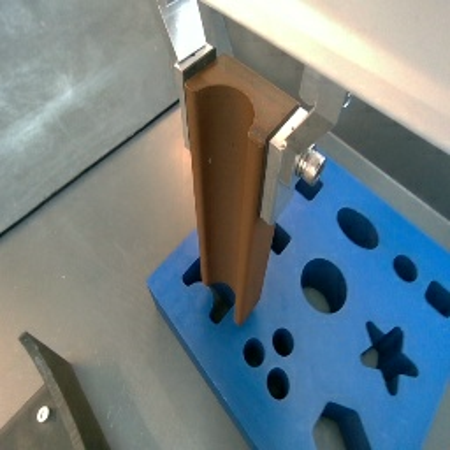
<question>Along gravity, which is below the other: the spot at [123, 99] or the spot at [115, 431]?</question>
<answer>It's the spot at [115, 431].</answer>
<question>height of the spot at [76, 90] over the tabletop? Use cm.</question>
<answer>Its height is 5.5 cm.</answer>
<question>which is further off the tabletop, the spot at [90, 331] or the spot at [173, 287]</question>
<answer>The spot at [173, 287] is higher.</answer>
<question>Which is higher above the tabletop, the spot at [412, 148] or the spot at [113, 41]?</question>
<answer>It's the spot at [113, 41].</answer>
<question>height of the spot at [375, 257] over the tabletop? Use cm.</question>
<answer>It's 4.9 cm up.</answer>
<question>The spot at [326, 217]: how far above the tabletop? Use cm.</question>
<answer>Its height is 4.9 cm.</answer>
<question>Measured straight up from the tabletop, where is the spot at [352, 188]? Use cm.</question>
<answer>Its height is 4.9 cm.</answer>
